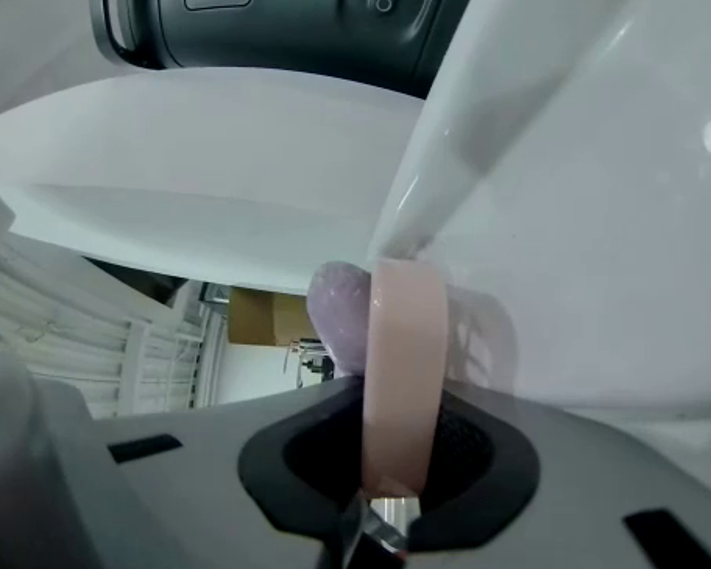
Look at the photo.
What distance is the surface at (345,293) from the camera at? 10.1cm
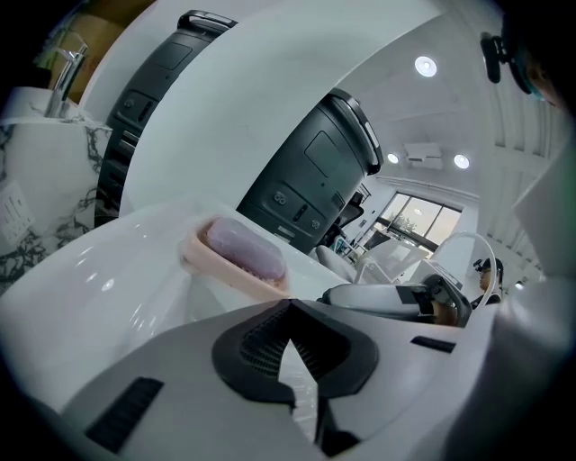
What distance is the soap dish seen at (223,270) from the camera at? 11.2cm
